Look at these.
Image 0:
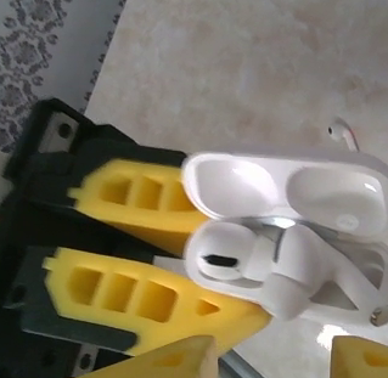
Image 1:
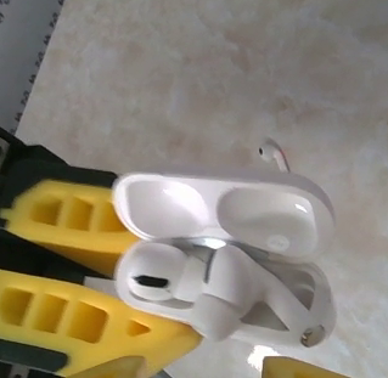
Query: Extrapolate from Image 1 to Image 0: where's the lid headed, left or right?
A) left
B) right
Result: B
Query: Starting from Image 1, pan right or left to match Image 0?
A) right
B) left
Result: B
